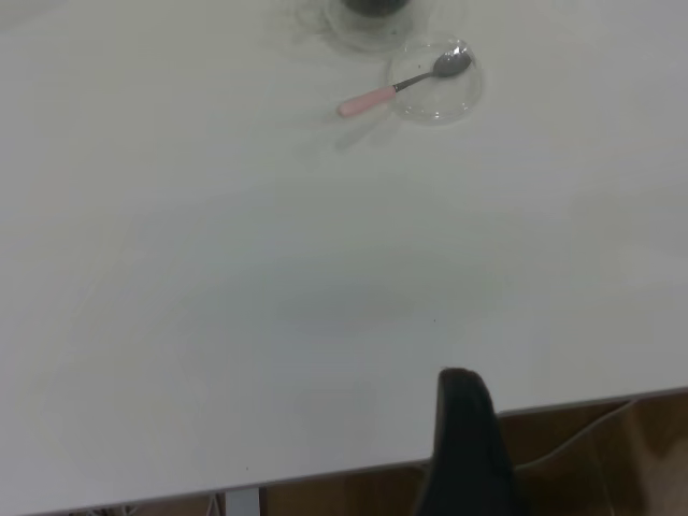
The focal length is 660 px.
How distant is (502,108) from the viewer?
1.883 ft

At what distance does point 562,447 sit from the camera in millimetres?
1362

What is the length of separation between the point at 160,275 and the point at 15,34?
30.3 centimetres

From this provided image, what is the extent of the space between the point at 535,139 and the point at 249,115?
247mm

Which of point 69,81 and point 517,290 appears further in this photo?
point 69,81

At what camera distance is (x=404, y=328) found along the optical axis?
1.625 feet

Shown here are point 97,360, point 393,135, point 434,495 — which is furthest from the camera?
point 393,135

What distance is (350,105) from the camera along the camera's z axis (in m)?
0.574

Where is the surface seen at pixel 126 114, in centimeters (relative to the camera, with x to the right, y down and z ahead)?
(-19.8, -13.4, 58.6)

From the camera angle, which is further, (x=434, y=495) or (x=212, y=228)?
(x=212, y=228)

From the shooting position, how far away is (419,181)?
1.795 ft

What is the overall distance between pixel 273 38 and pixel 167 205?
195 millimetres

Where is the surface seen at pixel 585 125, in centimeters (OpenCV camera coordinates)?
(19.9, -12.0, 56.3)

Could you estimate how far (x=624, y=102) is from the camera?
0.571 metres

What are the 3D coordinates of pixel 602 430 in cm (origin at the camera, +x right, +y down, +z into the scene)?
(52.0, 34.2, 137.6)

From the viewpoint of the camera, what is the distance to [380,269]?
51.6cm

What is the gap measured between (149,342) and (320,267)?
14.1 centimetres

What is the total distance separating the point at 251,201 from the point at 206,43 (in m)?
0.178

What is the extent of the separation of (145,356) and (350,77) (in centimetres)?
30.0

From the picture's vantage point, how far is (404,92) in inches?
23.00

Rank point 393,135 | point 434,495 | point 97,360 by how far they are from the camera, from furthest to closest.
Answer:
1. point 393,135
2. point 97,360
3. point 434,495

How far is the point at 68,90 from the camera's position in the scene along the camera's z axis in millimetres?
599

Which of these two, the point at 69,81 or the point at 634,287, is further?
the point at 69,81
